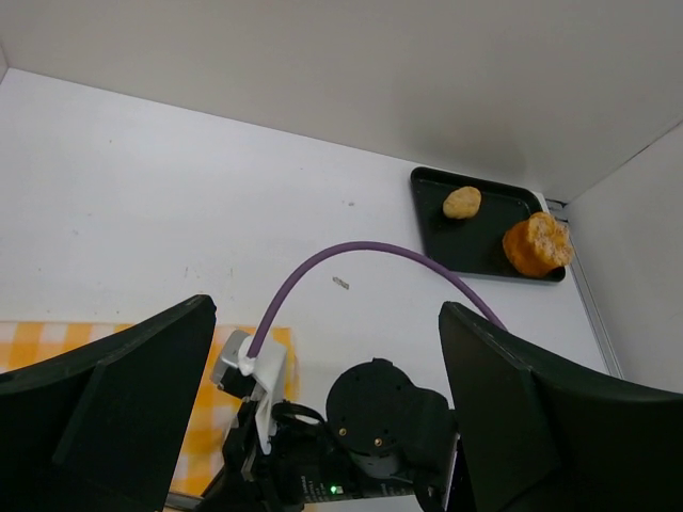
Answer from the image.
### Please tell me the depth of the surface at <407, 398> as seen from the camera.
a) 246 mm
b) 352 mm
a

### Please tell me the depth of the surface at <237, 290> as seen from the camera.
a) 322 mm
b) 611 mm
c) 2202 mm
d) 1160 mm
b

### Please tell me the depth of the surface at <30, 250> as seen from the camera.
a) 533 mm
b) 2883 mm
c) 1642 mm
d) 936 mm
a

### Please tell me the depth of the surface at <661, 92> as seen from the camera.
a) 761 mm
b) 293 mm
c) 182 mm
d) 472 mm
a

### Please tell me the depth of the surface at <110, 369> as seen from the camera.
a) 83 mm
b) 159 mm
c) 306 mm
a

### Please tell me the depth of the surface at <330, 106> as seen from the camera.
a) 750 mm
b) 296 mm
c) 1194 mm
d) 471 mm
a

